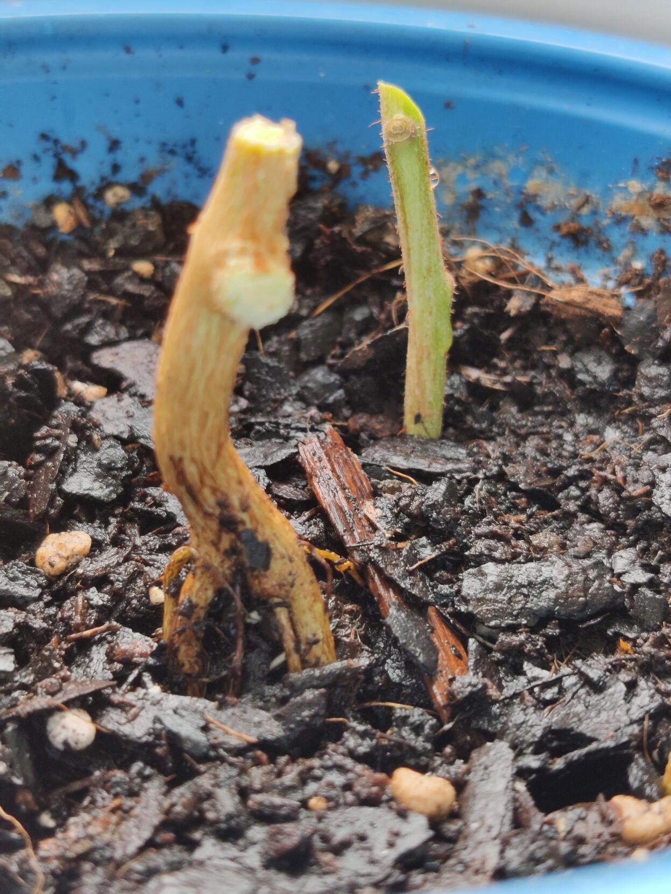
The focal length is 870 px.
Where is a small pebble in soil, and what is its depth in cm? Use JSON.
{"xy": [423, 793], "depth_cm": 7.2}
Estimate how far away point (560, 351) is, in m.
0.11
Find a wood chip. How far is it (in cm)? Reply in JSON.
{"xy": [360, 529], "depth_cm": 9.3}
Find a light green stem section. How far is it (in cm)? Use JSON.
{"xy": [418, 261], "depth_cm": 9.4}
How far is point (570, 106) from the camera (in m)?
0.12
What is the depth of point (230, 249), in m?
0.06
